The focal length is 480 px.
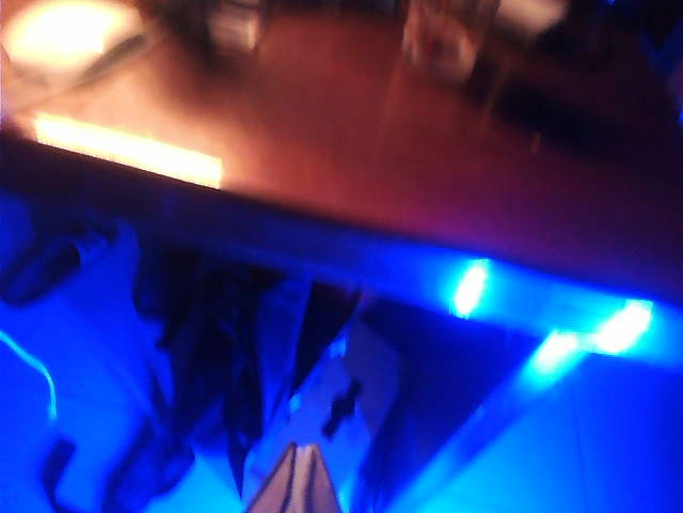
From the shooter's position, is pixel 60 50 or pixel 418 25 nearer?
pixel 60 50

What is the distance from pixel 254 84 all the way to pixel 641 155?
33.8 centimetres

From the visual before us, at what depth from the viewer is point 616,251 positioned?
0.332 m

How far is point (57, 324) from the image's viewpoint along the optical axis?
1.043 metres

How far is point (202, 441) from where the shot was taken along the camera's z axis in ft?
3.039

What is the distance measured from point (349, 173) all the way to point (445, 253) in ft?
0.285

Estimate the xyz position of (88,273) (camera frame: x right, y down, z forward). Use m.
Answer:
(-0.610, 0.036, 1.131)

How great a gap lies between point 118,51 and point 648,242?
41.9 cm

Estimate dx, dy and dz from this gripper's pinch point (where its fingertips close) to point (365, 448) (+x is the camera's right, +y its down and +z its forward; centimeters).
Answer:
(3.4, 27.9, 71.2)

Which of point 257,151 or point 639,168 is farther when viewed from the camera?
point 639,168

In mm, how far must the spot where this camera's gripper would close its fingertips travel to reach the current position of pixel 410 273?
236

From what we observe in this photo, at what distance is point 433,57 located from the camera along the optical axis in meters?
0.467

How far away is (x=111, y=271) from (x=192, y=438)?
0.463 metres

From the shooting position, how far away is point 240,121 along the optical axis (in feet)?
1.152

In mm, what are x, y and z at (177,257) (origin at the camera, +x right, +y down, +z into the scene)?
(-415, -1, 1166)

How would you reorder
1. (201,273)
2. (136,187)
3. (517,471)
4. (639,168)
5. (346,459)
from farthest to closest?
1. (201,273)
2. (517,471)
3. (346,459)
4. (639,168)
5. (136,187)

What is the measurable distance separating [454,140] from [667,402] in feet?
3.869

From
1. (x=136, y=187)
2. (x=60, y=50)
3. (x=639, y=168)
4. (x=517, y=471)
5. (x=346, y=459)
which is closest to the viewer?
(x=136, y=187)

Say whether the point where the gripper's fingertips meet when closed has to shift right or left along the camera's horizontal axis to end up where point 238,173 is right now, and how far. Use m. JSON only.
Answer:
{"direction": "left", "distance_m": 0.063}

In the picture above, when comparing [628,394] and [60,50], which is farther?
[628,394]

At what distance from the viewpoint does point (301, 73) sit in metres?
0.413

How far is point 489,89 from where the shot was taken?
45.8 centimetres

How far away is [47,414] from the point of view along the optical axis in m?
0.930

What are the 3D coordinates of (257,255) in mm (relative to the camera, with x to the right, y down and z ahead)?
(-64, -1, 335)

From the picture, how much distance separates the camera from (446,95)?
434 millimetres

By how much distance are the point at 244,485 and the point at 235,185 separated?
675mm

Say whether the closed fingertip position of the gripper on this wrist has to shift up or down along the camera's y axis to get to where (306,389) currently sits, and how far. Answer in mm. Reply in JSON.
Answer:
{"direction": "down", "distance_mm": 186}
